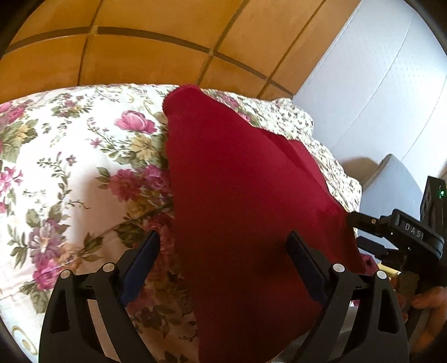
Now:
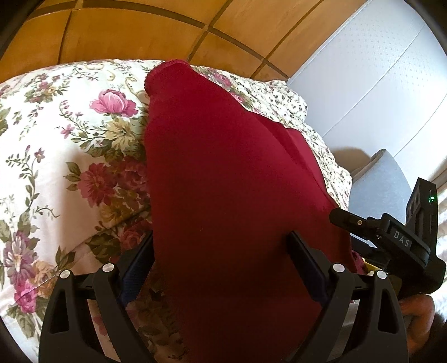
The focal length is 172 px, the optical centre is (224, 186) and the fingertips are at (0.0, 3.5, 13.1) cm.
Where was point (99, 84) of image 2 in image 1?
[120, 105]
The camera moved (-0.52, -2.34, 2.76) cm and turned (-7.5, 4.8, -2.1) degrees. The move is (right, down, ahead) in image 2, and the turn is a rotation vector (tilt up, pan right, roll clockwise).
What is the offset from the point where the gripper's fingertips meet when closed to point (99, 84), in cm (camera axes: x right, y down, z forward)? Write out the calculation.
In image 1: (120, 105)
Lens distortion: too large to triangulate
Depth by eye ≈ 17.1 cm
Right of the camera ≈ -18.7 cm
Down from the camera ≈ -15.2 cm
Offset = (right, down, depth) - fingertips = (-18.7, -15.2, 17.1) - (0.0, 3.5, 13.1) = (-18.7, -18.7, 4.0) cm
Between the fingers? no
